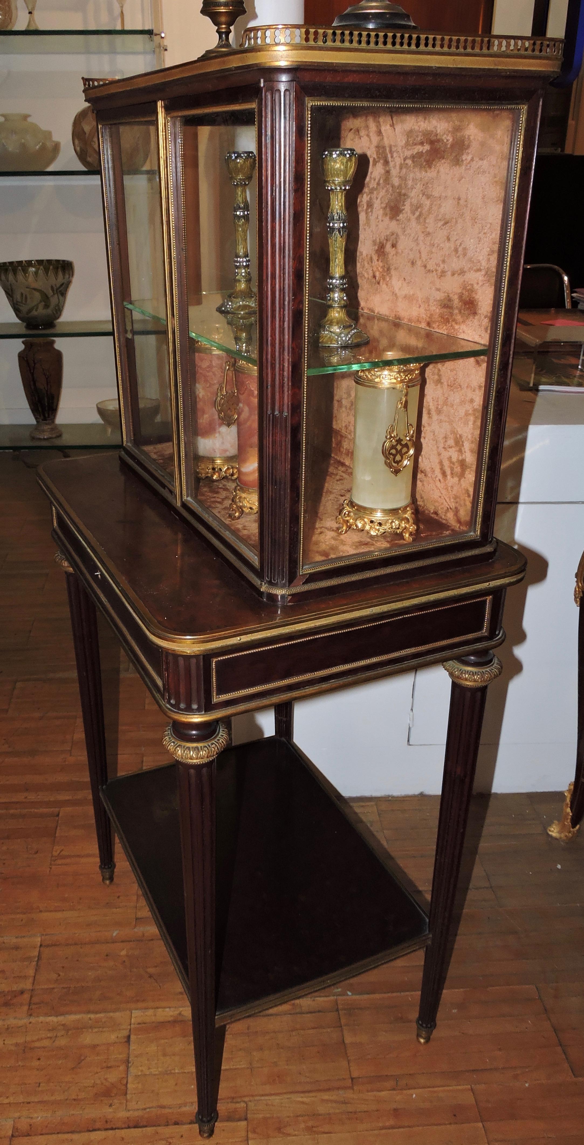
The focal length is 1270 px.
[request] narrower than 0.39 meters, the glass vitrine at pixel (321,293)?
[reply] Nope.
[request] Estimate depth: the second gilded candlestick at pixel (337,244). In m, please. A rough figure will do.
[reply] 1.65
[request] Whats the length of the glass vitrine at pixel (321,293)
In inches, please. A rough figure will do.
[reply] 29
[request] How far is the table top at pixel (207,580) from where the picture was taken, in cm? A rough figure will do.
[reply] 167
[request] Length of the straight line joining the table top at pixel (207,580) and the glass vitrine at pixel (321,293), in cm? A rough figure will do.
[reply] 40
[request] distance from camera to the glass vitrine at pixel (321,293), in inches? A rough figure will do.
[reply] 65
